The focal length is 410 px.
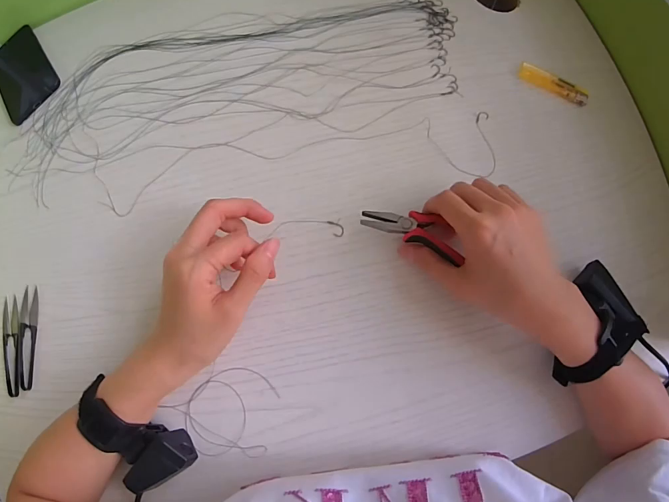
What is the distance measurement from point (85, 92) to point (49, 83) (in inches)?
2.56

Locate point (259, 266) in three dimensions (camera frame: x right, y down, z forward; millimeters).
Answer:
(-49, 11, 267)

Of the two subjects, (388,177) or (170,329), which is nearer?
(170,329)

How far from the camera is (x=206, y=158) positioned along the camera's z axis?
1.133 feet

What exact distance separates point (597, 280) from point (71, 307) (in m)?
0.462

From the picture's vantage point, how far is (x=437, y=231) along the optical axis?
306 mm

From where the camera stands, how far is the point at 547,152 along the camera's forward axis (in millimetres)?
343

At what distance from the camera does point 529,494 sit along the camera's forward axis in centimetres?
22.2

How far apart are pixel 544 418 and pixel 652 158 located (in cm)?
30.3

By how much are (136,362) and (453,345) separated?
24.1 centimetres

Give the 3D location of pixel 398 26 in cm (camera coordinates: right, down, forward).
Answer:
(7.0, -23.0, 37.3)

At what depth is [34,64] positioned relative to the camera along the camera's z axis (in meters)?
0.367

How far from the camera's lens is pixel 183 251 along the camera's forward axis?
0.850ft

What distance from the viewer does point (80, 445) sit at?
0.240 metres

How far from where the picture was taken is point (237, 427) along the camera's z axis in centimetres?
30.2

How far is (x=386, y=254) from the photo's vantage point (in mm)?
322

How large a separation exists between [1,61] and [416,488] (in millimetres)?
662

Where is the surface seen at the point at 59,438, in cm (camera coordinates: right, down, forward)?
(-20.6, 15.0, 23.8)

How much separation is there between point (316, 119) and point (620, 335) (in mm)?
315
